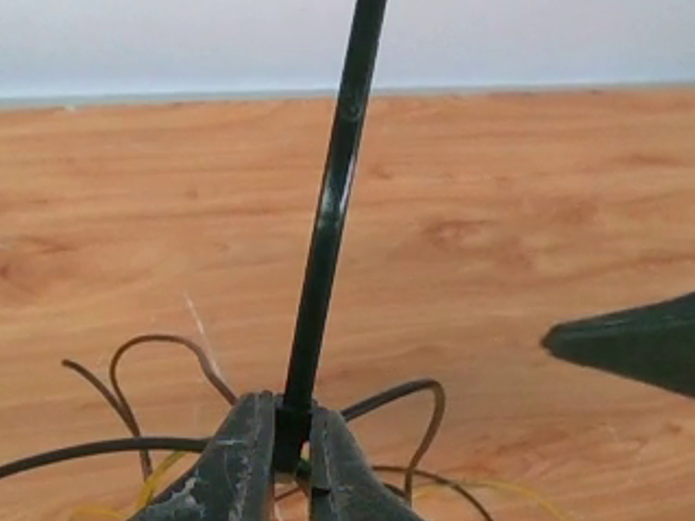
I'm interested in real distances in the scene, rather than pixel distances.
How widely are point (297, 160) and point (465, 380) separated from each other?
21.7 centimetres

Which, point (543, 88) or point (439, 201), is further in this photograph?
point (543, 88)

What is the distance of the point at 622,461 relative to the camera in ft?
1.810

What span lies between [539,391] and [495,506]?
0.095 meters

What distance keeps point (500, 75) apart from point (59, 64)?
1.270 feet

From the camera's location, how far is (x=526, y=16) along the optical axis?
0.751 m

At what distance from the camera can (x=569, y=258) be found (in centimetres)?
66.0

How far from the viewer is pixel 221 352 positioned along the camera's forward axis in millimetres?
535

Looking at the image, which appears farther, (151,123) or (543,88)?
(543,88)

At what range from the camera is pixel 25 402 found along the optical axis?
0.482 metres

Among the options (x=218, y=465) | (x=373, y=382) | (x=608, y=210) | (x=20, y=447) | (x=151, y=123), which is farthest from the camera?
(x=608, y=210)

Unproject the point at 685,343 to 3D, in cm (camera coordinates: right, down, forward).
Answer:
(10.8, 2.7, 27.8)

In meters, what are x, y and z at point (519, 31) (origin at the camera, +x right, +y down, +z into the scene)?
(0.148, -0.197, 0.762)

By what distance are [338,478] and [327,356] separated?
1.469 feet

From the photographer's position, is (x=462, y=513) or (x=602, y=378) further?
(x=602, y=378)

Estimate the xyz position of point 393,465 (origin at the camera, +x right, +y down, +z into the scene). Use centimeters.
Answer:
(2.7, 12.4, 51.2)

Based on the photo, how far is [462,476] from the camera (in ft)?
1.702

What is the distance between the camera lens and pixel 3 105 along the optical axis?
630 mm

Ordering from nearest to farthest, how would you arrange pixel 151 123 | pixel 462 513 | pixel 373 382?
pixel 462 513 < pixel 373 382 < pixel 151 123

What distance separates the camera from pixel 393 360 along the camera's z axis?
0.562 meters

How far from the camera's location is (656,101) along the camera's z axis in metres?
0.816

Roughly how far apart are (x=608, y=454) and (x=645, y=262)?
0.184m

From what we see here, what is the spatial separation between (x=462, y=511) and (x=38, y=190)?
356 millimetres
